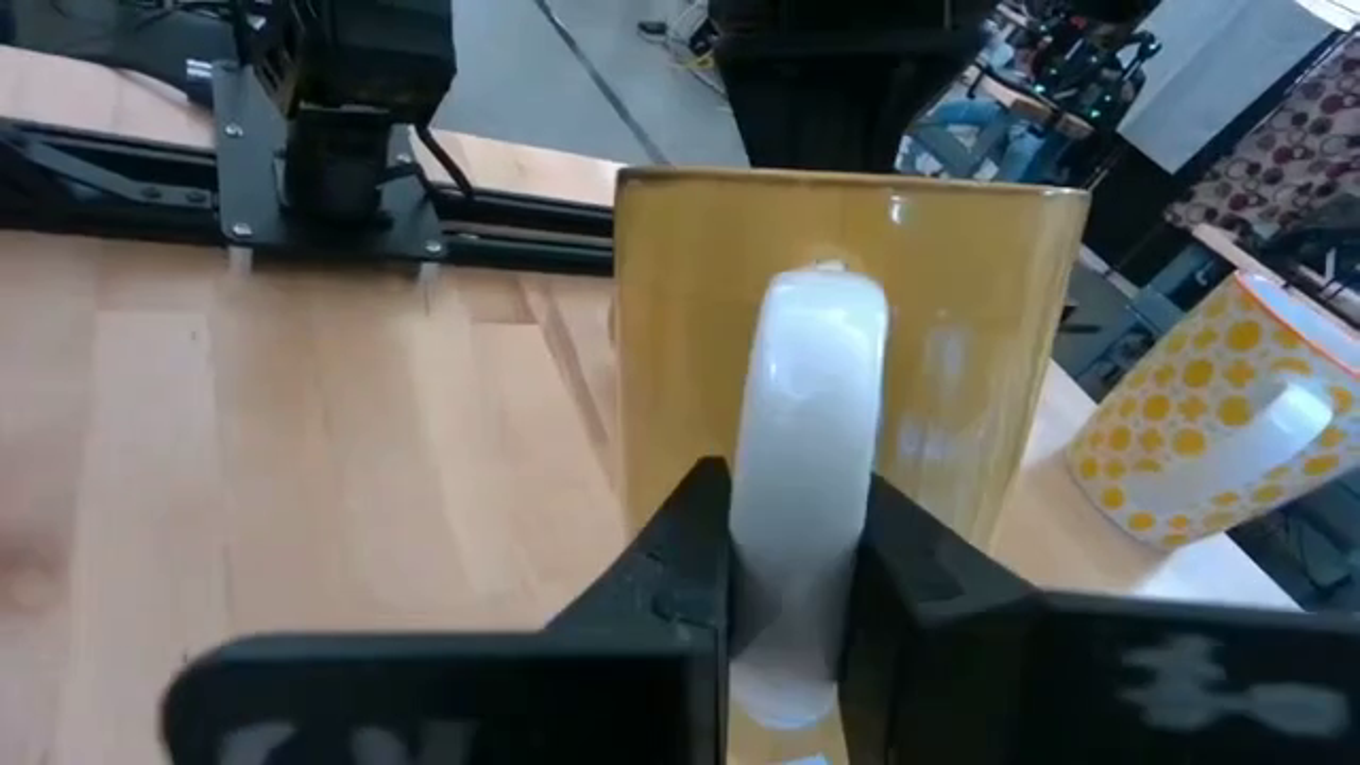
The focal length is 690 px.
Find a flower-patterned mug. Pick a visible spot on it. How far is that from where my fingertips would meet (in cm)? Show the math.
Where the fingertips would meet: pixel (744, 501), depth: about 10.9 cm
Flower-patterned mug: pixel (1220, 434), depth: about 27.2 cm
Ahead = object depth - fingertip depth = 27.2 - 10.9 = 16.3 cm
Right of the fingertips: about 20.6 cm
Down from the fingertips: about 0.2 cm
Straight-line distance = sqrt(ahead^2 + right^2 + down^2) = sqrt(16.3^2 + 20.6^2 + 0.2^2) = 26.3 cm
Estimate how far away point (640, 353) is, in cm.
12.4
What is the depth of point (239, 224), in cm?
38.5
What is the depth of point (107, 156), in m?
0.384
